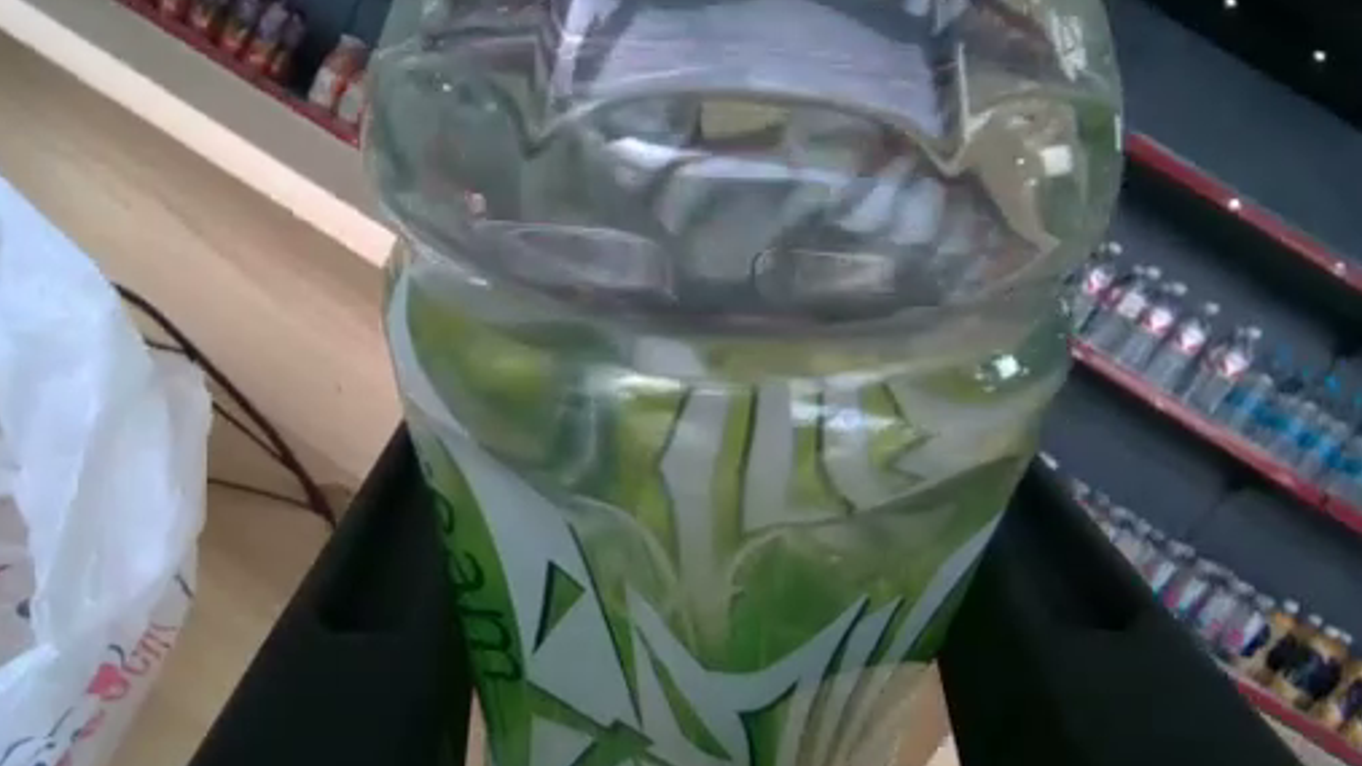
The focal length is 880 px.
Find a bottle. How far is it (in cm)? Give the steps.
Location: (1148, 334)
Edges: (1125, 367), (1183, 283)
Size in the image = sqrt((1183 - 1125)^2 + (367 - 283)^2) = 102 px
Actual size ≈ 17.4 cm
Depth = focal length * actual size / size in the image = 880 * 17.4 / 102 = 150.1 cm
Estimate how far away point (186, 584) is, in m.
0.347
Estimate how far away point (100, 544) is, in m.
0.302
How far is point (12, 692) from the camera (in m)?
0.259
